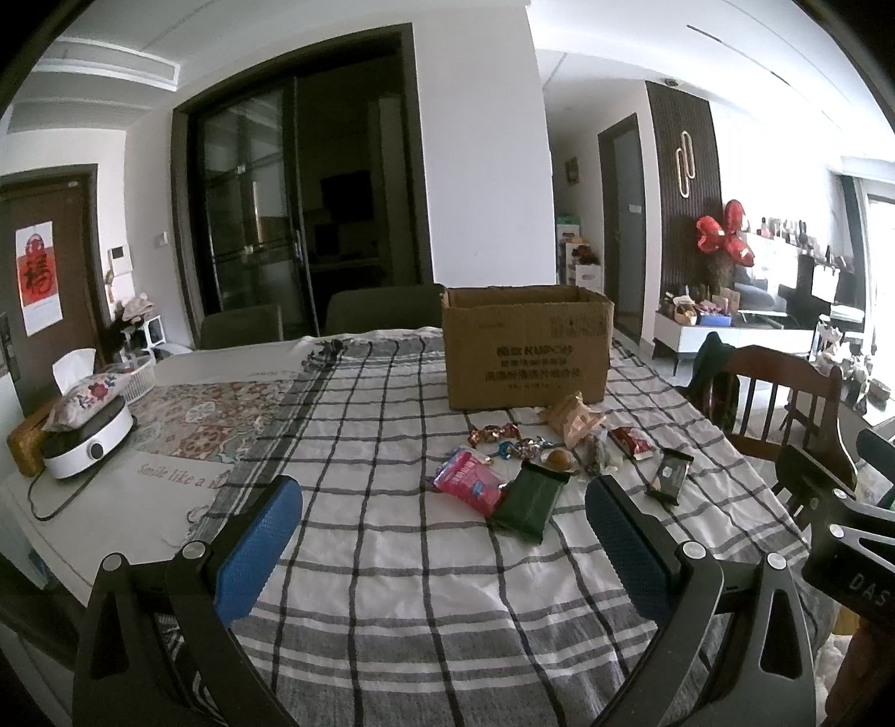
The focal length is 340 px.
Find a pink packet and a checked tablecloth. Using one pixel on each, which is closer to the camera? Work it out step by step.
Pink packet: pixel (467, 487), depth ≈ 31.3 cm
Checked tablecloth: pixel (392, 560), depth ≈ 26.4 cm
Depths: 26.4 < 31.3
Closer to the camera: checked tablecloth
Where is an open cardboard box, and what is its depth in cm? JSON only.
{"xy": [526, 347], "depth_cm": 44.2}
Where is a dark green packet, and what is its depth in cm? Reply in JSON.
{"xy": [532, 501], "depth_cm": 30.2}
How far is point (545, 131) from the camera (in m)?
1.27
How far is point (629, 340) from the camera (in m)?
2.87
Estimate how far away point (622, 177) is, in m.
2.62
